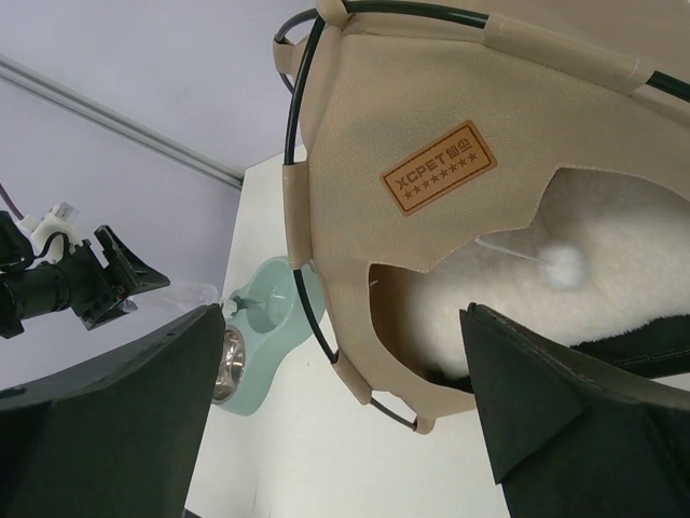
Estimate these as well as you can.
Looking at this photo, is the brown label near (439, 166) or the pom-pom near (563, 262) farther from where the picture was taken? pom-pom
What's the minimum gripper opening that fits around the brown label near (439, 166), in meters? 0.028
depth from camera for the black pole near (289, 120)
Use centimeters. 25.1
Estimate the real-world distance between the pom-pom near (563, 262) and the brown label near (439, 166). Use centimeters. 13.1
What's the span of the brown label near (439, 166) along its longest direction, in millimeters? 61
